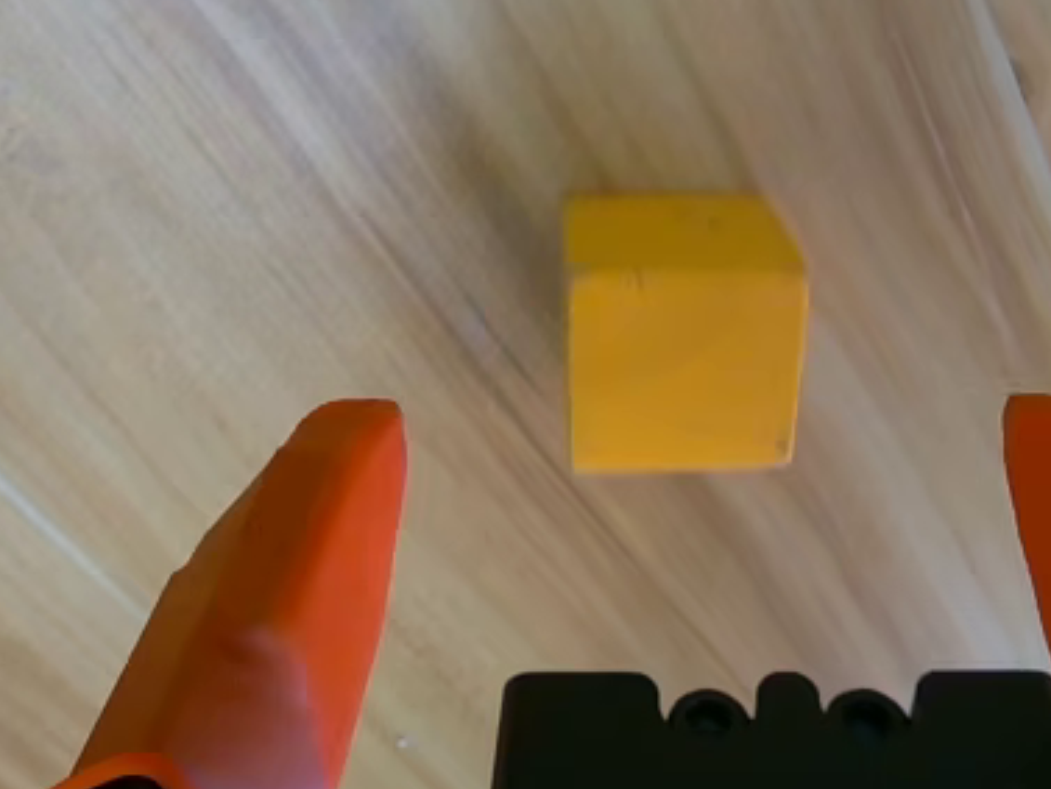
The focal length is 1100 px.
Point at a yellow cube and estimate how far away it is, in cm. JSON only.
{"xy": [684, 280], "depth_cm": 17.7}
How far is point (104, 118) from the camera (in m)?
0.195
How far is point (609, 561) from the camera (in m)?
0.251
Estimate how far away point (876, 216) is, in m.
0.221
